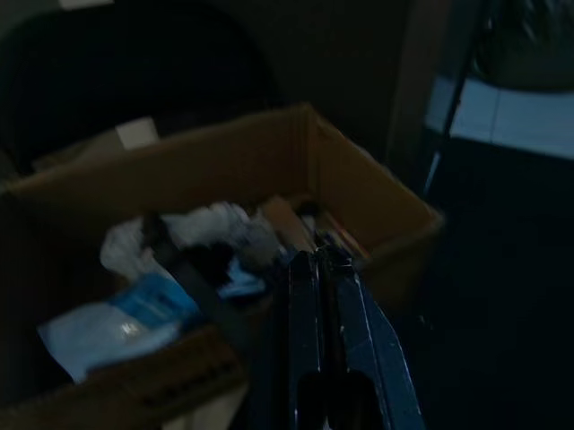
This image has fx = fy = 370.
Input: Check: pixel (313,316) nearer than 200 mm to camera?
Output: Yes
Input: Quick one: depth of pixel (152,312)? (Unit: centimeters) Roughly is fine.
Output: Approx. 40 cm
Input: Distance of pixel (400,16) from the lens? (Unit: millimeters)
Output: Approx. 535 mm
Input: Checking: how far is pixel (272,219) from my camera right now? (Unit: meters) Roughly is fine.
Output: Approx. 0.55 m
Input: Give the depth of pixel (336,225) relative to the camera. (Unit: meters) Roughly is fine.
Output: Approx. 0.63 m
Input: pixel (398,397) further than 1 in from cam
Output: Yes
